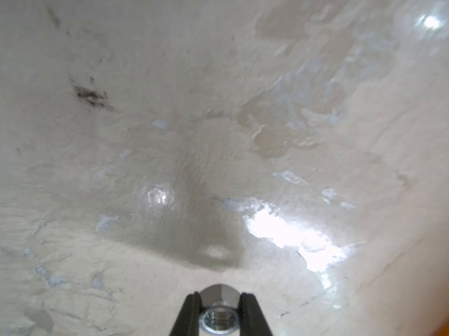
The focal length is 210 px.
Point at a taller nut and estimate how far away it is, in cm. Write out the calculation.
Pixel: (220, 297)
Endpoints: (204, 309), (236, 309)
Apparent size = 236 - 204 = 32 px
Real size ≈ 1.3 cm
Distance = focal length × real size / apparent size = 210 × 1.3 / 32 = 8.5 cm
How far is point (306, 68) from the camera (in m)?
0.073
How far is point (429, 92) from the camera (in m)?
0.076
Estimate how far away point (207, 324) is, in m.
0.075
